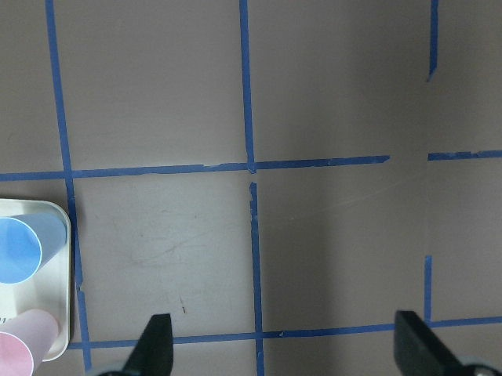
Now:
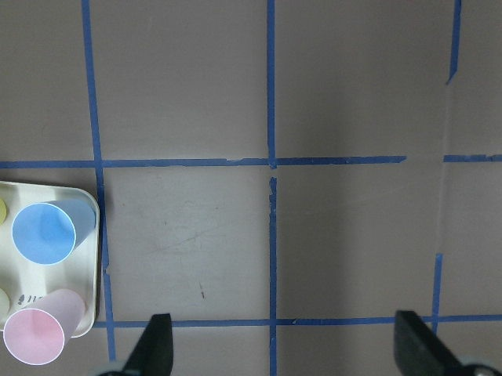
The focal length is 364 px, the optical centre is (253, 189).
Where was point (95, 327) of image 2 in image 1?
[69, 348]
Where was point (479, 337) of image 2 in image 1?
[474, 341]
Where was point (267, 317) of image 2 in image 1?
[253, 330]
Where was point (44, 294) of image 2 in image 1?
[14, 316]
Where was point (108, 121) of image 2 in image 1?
[77, 130]
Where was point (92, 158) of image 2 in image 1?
[61, 169]
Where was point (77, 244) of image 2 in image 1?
[44, 260]
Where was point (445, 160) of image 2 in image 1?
[429, 158]
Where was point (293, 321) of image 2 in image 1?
[280, 333]
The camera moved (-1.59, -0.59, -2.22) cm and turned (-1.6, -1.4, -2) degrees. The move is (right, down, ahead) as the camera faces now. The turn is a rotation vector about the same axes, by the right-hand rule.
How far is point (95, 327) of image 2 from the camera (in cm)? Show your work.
Same point in image 1: (69, 348)
Lens distortion: small
Without the rotation = (69, 348) rotated by (1.6, 1.4, 2) degrees = (77, 328)
Parallax in x = 77 - 95 = -18 px
Pixels from centre = 77 - 253 = -176 px
Depth = (focal length * move right - pixels from centre * move ahead) / parallax = (364 * (-1.59) - (-176) * (-2.22)) / (-18) = (-578.76 - 390.72) / (-18) = -969.48 / (-18) = 53.9 cm
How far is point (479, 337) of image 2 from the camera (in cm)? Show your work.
Same point in image 1: (474, 341)
Lens distortion: small
Without the rotation = (474, 341) rotated by (1.6, 1.4, 2) degrees = (478, 339)
Parallax in y = 339 - 337 = 2 px, too small to triangulate
Estimated depth: about 54.6 cm
